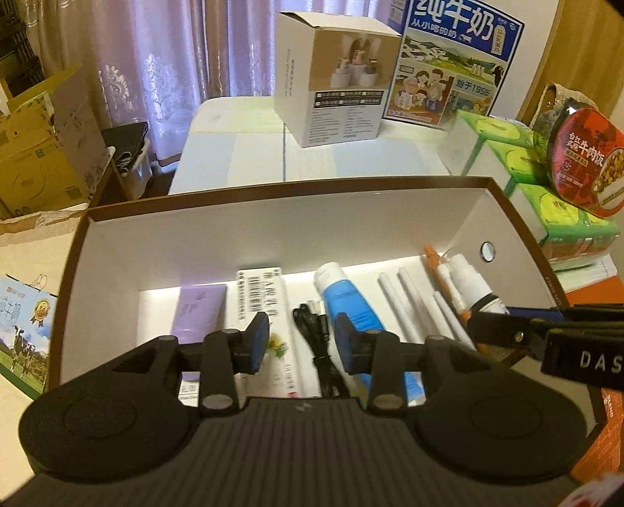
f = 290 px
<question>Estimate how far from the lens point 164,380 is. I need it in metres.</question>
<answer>roughly 0.066 m</answer>
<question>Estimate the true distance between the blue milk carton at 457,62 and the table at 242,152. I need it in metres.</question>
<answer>roughly 0.398 m</answer>
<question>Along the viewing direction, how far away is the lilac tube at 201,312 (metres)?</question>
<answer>roughly 0.212 m</answer>
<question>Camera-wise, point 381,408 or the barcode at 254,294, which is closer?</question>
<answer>point 381,408</answer>
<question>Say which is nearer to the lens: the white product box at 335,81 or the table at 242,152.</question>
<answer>the white product box</answer>
